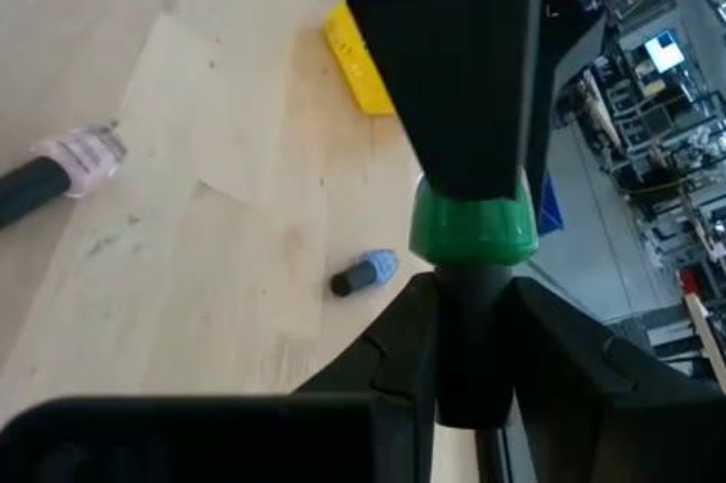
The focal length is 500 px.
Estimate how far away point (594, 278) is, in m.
4.067
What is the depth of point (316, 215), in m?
0.323
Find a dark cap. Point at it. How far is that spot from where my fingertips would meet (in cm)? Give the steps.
Where the fingertips would meet: pixel (468, 296), depth ≈ 10.9 cm
Dark cap: pixel (34, 184), depth ≈ 18.0 cm
Ahead = object depth − fingertip depth = 18.0 − 10.9 = 7.1 cm
Right of the fingertips ≈ -15.2 cm
Down from the fingertips ≈ -2.8 cm
Total distance = √(ahead² + right² + down²) = √(7.1² + (-15.2)² + (-2.8)²) = 17.0 cm
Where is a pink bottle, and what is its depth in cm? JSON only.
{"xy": [82, 154], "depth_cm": 19.5}
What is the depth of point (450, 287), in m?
0.097
